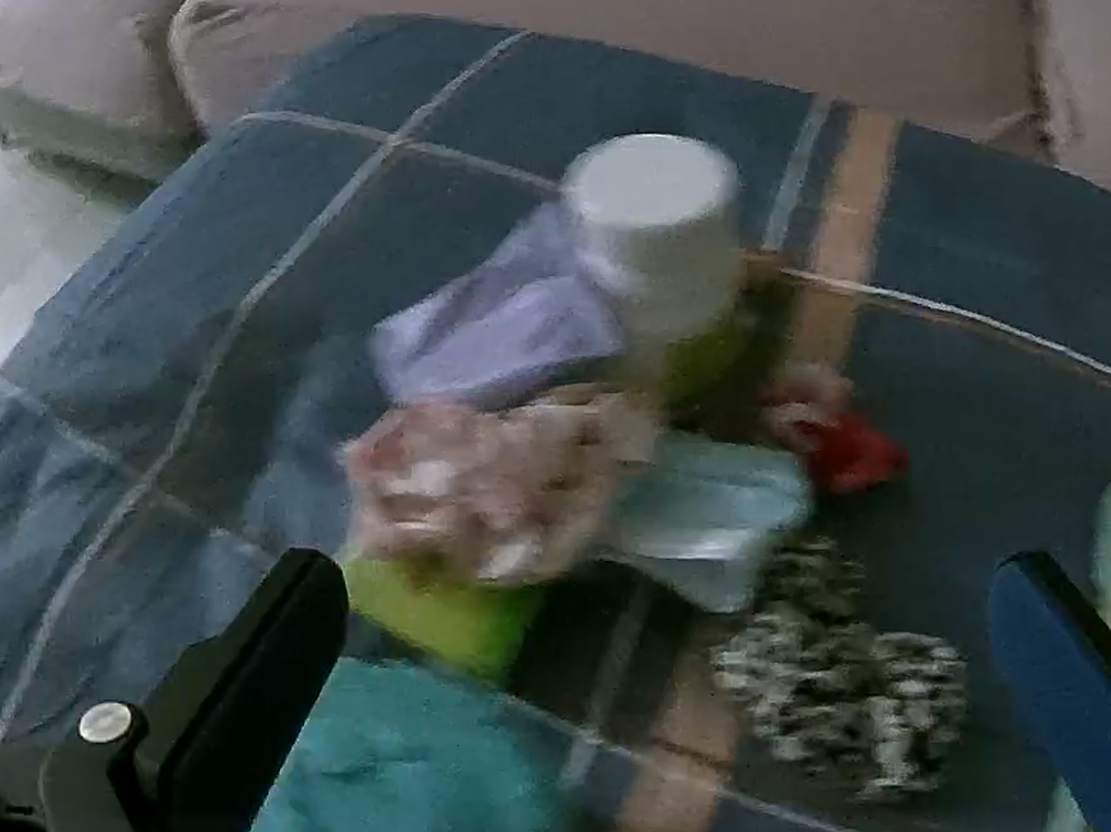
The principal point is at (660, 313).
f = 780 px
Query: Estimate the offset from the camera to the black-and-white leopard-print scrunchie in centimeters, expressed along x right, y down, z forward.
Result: (5.2, 10.1, 20.4)
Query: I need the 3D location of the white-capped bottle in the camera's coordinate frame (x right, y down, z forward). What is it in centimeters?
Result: (0.1, -2.2, 23.2)
